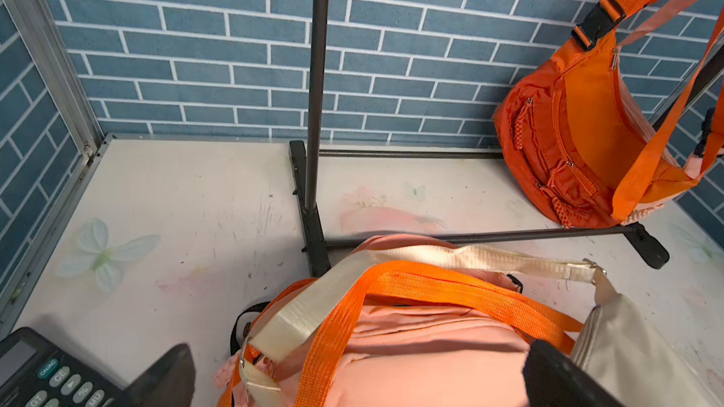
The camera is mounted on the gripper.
Prompt: alignment move for the calculator located at x=20, y=390? Answer in a sentence.
Response: Along its own axes, the gripper should go toward the calculator located at x=20, y=390 by 12.4 in to the left and 9.2 in down.

Prompt: What is the Euclidean distance from the gripper fingertips to the pink bag located at x=410, y=379? Answer in a sentence.
Response: The gap between the jaw tips and the pink bag located at x=410, y=379 is about 8.2 in.

Prompt: Tell me the along-axis distance from the gripper's tips to the calculator located at x=20, y=390. Answer in a sentence.
Response: Ignoring sideways offset, the calculator located at x=20, y=390 is ahead of the fingertips along the gripper's axis by 4.9 in.

